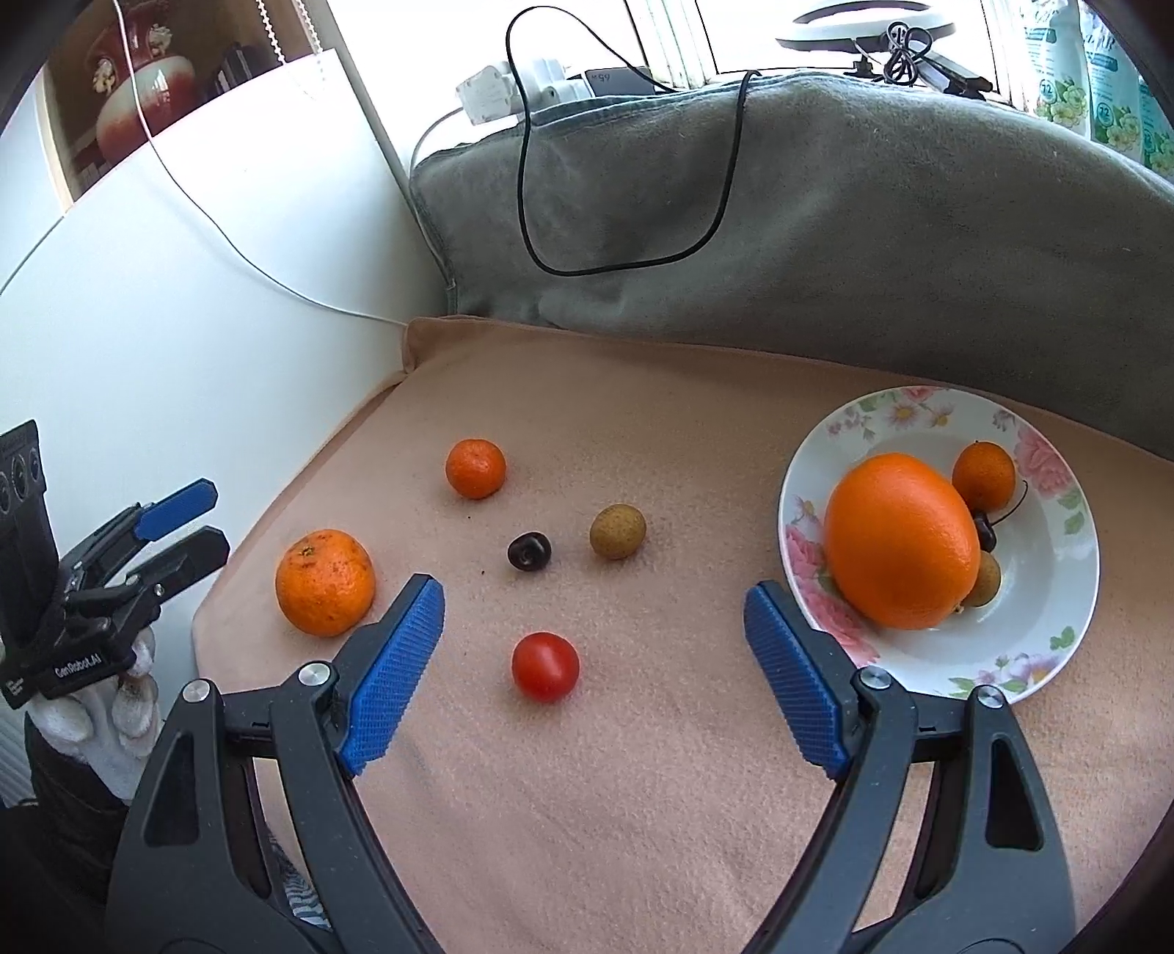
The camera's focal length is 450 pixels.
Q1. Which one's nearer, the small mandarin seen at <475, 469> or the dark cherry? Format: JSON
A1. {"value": "dark cherry"}

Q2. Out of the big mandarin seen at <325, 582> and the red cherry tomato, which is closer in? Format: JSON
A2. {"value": "red cherry tomato"}

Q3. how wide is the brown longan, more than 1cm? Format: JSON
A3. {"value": true}

